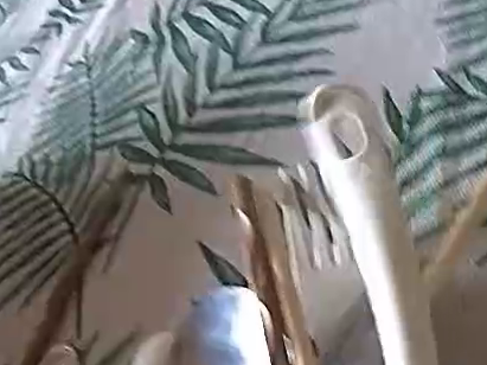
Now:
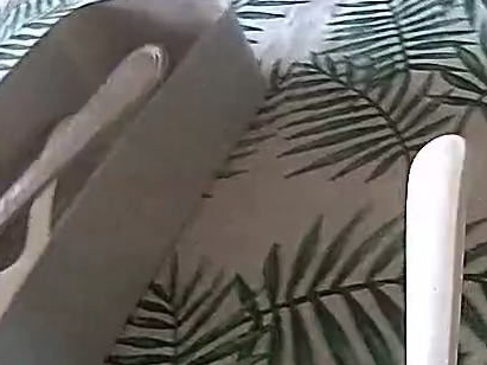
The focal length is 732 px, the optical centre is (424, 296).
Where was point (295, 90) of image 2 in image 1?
[2, 207]
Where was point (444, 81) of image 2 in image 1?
[122, 157]
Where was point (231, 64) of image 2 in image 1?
out of view
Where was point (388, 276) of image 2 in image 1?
out of view
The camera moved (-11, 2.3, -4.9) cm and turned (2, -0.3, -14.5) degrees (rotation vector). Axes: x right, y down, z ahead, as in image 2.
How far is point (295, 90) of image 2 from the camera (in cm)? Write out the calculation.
Same point in image 1: (2, 207)
Lens distortion: too large to triangulate
Estimated depth ≈ 33.6 cm
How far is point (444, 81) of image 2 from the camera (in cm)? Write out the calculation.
Same point in image 1: (122, 157)
Lens distortion: too large to triangulate
Estimated depth ≈ 31.8 cm
